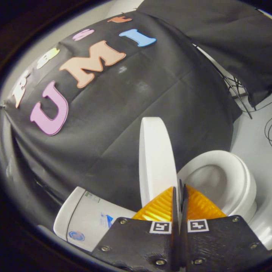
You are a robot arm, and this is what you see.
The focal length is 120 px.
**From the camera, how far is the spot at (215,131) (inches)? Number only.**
28.0

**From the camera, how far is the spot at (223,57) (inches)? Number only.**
25.1

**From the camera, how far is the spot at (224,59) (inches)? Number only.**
25.4

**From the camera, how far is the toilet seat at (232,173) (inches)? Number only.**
8.7

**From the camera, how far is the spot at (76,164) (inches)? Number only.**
27.4

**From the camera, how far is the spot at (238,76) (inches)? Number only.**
26.5

